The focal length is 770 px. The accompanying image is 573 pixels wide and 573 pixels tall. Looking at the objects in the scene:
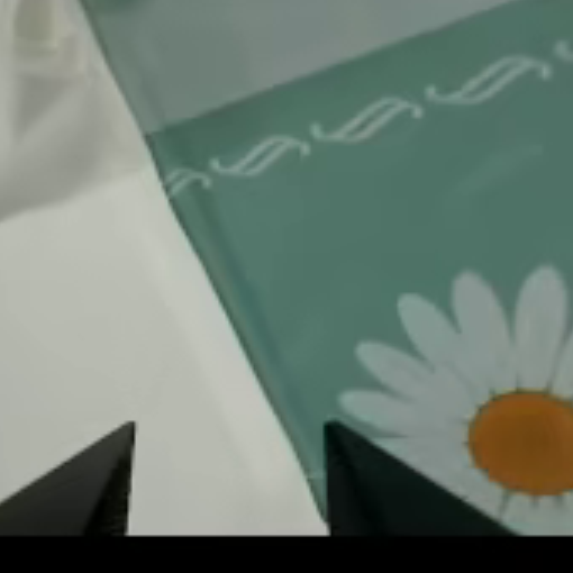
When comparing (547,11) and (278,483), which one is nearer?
(547,11)

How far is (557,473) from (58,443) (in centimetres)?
19.6

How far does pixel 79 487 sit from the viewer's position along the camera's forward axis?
0.146 m

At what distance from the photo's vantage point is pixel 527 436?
260 millimetres

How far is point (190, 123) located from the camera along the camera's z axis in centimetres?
25.4

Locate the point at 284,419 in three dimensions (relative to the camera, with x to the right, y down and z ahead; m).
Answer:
(-0.001, 0.049, 0.286)

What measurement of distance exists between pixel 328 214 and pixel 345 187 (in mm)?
11

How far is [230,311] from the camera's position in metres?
0.276

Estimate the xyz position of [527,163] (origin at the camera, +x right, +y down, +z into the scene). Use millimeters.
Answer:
(69, -35, 230)

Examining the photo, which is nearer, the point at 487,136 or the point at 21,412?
the point at 487,136

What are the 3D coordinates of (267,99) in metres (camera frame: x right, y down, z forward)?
(-0.006, -0.059, 0.244)

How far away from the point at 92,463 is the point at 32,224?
0.153 metres

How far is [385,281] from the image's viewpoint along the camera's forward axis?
25.4 centimetres

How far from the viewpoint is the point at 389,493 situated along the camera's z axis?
152 mm

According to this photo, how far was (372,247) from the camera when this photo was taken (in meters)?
0.251

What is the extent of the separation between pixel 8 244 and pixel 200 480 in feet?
0.395

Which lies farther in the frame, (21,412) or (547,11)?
(21,412)

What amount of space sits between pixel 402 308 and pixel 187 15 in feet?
0.382

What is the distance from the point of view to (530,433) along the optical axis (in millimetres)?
259

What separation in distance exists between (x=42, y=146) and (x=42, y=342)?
0.080m

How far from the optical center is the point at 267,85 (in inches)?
9.54
